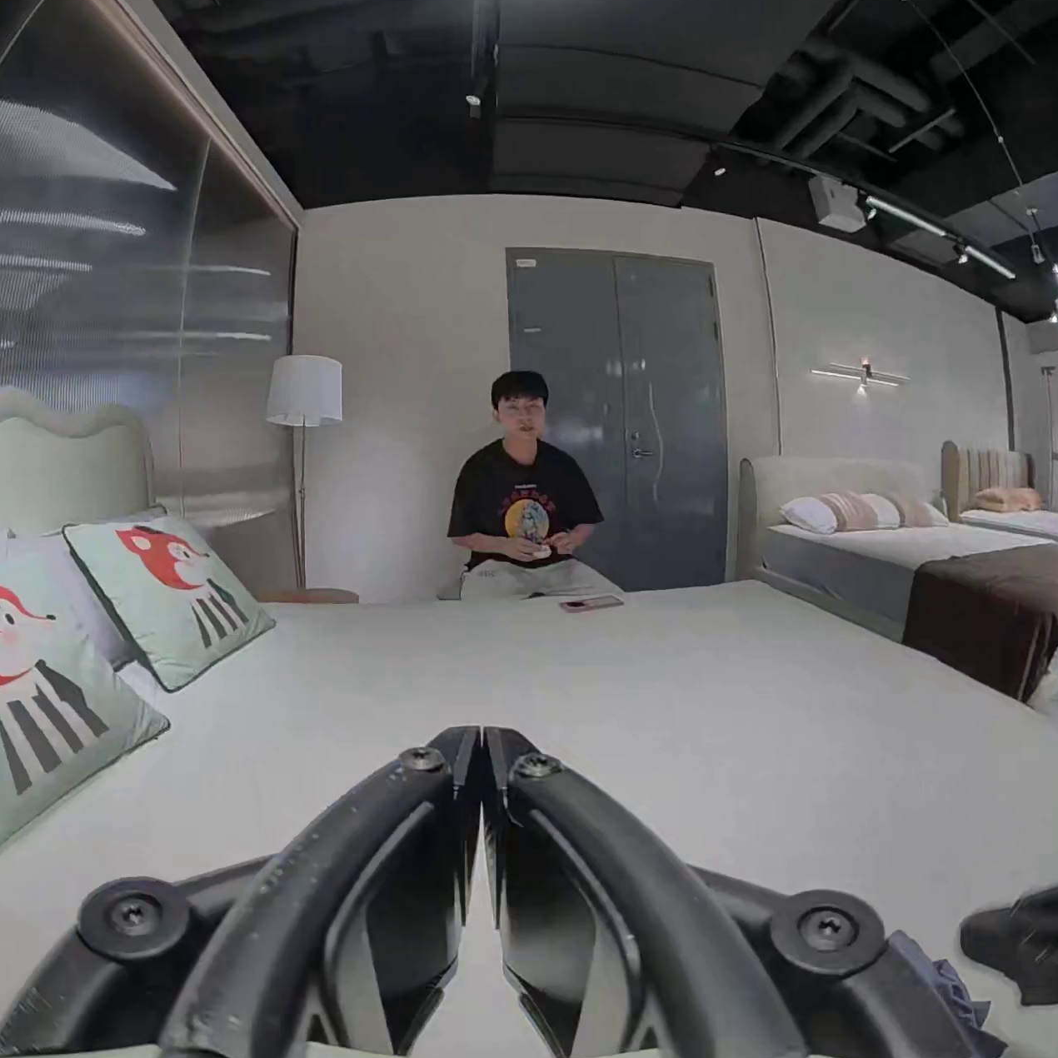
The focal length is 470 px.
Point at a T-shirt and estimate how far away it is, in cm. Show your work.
Position in the image: (501, 496)
Opposite edges: (456, 486), (593, 494)
Size in pixels = √((593 − 456)² + (494 − 486)²) = 137 px
True size ≈ 50.5 cm
Distance = focal length × true size / size in pixels = 470 × 50.5 / 137 = 173.2 cm
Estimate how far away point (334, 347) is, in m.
2.689
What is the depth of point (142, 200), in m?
1.103
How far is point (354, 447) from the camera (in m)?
2.742
